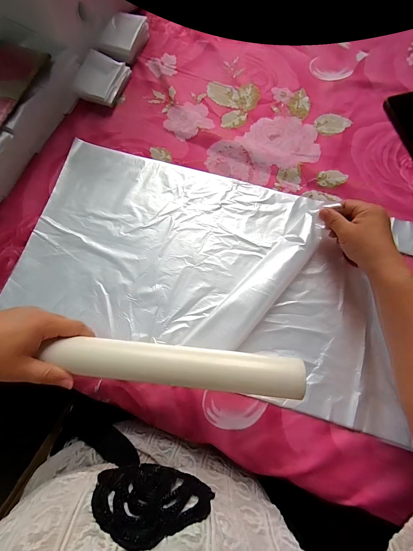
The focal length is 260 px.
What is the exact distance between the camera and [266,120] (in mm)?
448

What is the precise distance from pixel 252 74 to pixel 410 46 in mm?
313

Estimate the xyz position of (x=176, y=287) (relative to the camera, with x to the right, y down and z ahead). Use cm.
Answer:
(-4.3, 1.7, 36.7)

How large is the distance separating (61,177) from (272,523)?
20.43 inches

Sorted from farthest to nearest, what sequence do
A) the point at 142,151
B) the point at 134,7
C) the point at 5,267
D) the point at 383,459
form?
1. the point at 134,7
2. the point at 142,151
3. the point at 5,267
4. the point at 383,459

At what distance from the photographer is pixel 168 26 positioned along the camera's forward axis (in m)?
0.502

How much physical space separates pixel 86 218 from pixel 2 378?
243 millimetres

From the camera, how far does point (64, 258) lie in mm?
372

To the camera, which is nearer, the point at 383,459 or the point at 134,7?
the point at 383,459

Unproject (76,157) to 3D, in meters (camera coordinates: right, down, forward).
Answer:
(-0.212, -0.193, 0.417)

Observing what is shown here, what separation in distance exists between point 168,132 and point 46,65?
0.681 ft

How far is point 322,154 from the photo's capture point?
42.9cm

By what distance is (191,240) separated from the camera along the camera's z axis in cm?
38.6

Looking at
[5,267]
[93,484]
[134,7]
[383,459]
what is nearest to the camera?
[93,484]

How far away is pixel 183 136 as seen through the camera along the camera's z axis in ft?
1.436

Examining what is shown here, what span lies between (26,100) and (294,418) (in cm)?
57.7

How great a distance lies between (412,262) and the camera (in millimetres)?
379

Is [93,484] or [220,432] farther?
[220,432]

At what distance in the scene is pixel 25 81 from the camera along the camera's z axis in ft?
1.264

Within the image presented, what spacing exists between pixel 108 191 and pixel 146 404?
319mm

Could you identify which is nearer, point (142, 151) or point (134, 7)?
point (142, 151)

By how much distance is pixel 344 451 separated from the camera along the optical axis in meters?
0.314

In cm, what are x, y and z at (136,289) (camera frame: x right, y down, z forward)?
(-10.1, 2.0, 36.5)
